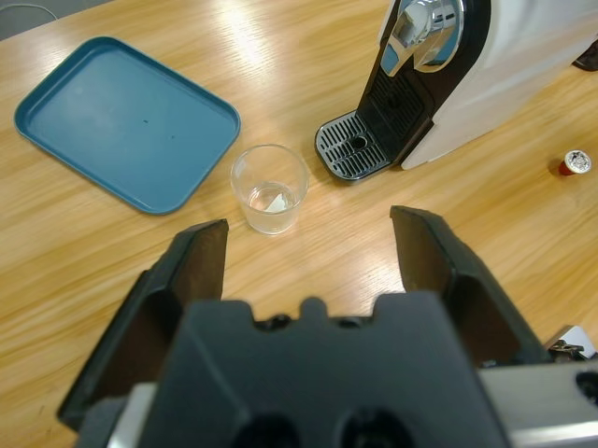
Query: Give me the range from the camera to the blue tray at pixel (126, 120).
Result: Depth: 0.340 m.
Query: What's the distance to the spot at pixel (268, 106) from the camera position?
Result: The camera is 0.368 m from the spot at pixel (268, 106).
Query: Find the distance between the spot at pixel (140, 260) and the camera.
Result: Around 0.306 m.
